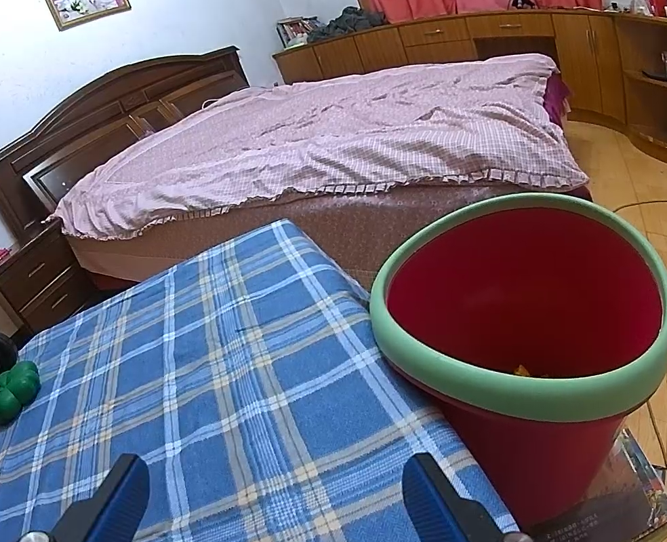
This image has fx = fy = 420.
(1) is the point at <558, 207> nearer to camera compared to the point at <128, 207>
Return a boolean.
Solution: True
(2) is the point at <206, 67> nearer to camera compared to the point at <188, 224>
Return a boolean.
Solution: False
(3) is the point at <225, 180> nearer to camera compared to the point at <568, 183>
Return a boolean.
Solution: False
(4) Is the point at <365, 166> less than 60 cm from the camera? Return a boolean.
Solution: False
